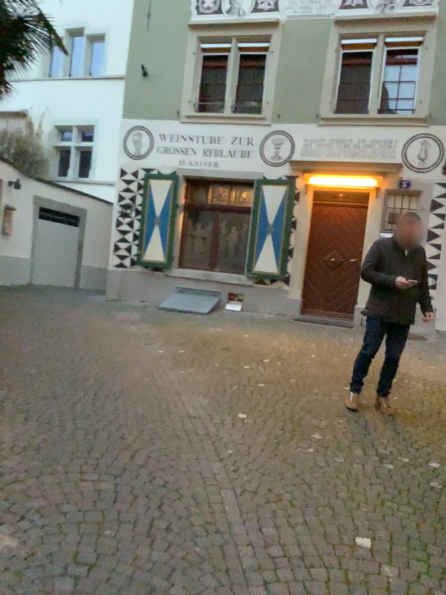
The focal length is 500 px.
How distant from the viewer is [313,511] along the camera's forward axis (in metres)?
2.61

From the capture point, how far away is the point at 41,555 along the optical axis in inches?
77.1

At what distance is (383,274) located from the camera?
425 cm

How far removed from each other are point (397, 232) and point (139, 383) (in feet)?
8.62

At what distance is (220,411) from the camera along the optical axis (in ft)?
13.2

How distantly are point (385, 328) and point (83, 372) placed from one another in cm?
270

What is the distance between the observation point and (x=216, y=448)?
3.31 metres

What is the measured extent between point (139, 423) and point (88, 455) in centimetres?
68

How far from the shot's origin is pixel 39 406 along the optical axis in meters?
3.53

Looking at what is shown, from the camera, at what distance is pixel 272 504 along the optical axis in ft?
8.68

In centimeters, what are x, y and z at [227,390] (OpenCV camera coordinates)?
(5, 92, 459)

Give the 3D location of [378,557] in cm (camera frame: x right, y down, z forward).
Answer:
(71, 121, 225)

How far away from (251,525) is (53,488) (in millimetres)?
992

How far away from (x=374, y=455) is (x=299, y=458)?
550 mm

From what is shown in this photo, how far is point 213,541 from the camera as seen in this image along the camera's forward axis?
7.42 feet

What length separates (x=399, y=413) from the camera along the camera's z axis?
172 inches

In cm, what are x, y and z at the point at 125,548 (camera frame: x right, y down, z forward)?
(-41, 108, 209)
